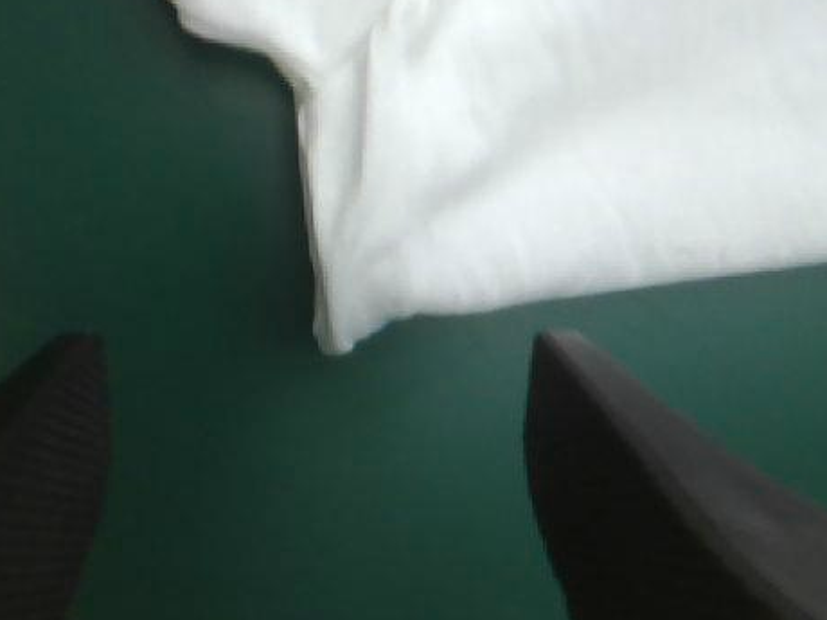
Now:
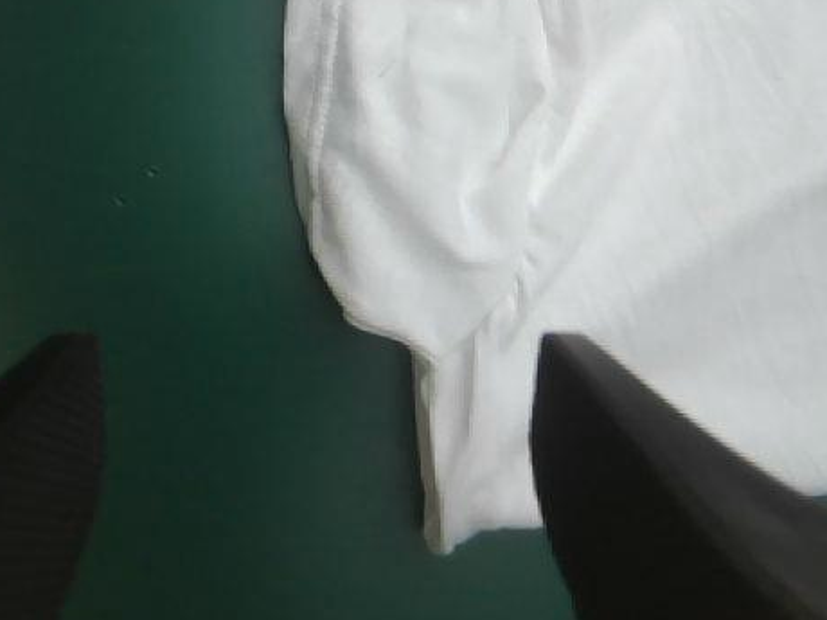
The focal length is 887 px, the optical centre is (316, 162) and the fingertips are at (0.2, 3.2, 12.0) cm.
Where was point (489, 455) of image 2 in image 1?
[394, 210]
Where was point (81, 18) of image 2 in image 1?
out of view
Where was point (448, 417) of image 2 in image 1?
[334, 159]
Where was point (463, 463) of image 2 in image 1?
[355, 220]
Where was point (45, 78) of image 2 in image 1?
out of view
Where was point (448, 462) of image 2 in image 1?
[334, 222]
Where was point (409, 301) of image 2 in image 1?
out of view
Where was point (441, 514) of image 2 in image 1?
[329, 297]
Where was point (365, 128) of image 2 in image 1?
out of view
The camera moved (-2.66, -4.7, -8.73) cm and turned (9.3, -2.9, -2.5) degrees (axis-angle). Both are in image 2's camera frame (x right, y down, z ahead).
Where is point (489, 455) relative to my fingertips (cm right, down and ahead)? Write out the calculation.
Match in image 1: (394, 210)
Lens distortion: small
Corrected for the turn = (394, 210) rotated by (-9.3, 2.9, 2.5) degrees = (436, 362)
Disparity in y = 362 − 455 = -93 px
Pixels from centre = 362 − 162 = 200 px
Depth = (focal length × move down − pixels from centre × move ahead) ÷ disparity = (887 × (-4.7) − 200 × (-8.73)) ÷ (-93) = (-4168.9 − (-1746)) ÷ (-93) = -2422.9 ÷ (-93) = 26.1 cm
Right of the camera = (x − centre x) × depth ÷ focal length = (489 − 316) × 26.1 ÷ 887 = 5.1 cm
Down from the camera = (y − centre y) × depth ÷ focal length = (455 − 162) × 26.1 ÷ 887 = 8.6 cm
From the fingertips = (right, down, depth) − fingertips = (5.1, 8.6, 26.1) − (0.2, 3.2, 12.0) = (4.9, 5.4, 14.1) cm
If I closed now, would that point be between the fingertips? no
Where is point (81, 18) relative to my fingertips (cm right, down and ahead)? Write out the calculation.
Match in image 1: out of view, so can't triangulate
Depth ≈ 29.0 cm
Right of the camera = (x − centre x) × depth ÷ focal length = (81 − 316) × 29.0 ÷ 887 = -7.7 cm
Down from the camera = (y − centre y) × depth ÷ focal length = (18 − 162) × 29.0 ÷ 887 = -4.7 cm
From the fingertips = (right, down, depth) − fingertips = (-7.7, -4.7, 29.0) − (0.2, 3.2, 12.0) = (-7.9, -7.9, 17.0) cm
If I closed now, would that point be between the fingertips? no
